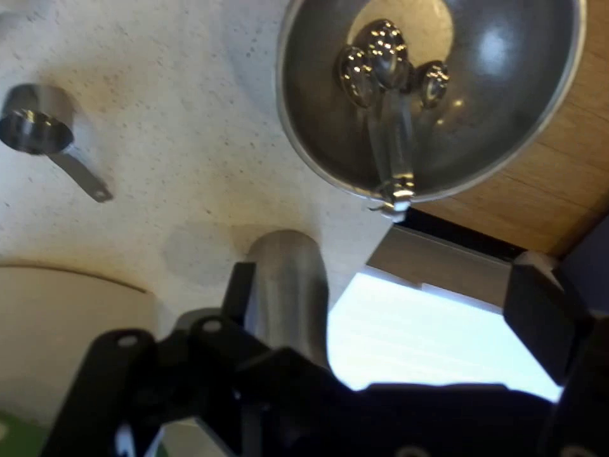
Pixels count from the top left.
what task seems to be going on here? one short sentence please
a gripper seems to be handling kitchen measuring tools and other metal items at a counter.
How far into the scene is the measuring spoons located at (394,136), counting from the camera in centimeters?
34.3 cm
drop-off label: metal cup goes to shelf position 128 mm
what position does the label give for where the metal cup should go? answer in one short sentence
the label says the metal cup should go at 128 mm.
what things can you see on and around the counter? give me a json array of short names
["metal bowl", "measuring spoons", "small metal cup with a handle", "grey metal cylinder", "speckled countertop", "black gripper"]
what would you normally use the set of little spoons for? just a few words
measuring small amounts of ingredients
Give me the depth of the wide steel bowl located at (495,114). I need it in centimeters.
35.7 cm
